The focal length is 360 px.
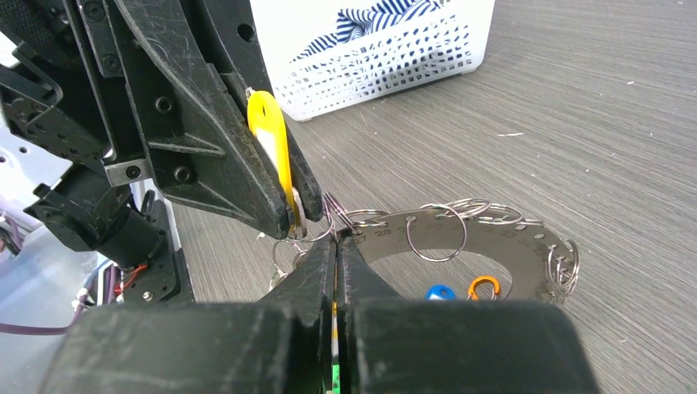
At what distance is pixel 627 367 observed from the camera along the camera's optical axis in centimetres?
21.2

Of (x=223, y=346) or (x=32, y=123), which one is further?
(x=32, y=123)

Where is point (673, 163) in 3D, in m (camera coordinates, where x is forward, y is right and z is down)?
(0.281, 0.263, -0.030)

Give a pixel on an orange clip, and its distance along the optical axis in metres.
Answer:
(484, 286), 0.277 metres

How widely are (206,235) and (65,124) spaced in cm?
24.7

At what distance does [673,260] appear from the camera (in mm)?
239

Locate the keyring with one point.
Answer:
(493, 242)

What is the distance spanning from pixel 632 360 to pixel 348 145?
0.342 m

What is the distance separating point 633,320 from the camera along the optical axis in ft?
0.742

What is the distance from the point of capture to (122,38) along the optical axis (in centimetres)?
13.2

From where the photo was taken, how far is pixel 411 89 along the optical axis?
0.483 meters

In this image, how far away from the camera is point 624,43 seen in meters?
0.387

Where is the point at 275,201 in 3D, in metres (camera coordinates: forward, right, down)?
(0.110, -0.021, 0.000)

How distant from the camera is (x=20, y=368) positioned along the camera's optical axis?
1.397 ft

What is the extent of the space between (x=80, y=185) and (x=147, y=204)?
154 mm

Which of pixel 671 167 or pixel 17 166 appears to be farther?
pixel 17 166

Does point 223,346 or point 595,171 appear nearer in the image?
point 223,346

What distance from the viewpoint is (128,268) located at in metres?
0.441

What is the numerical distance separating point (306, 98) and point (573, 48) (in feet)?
1.087
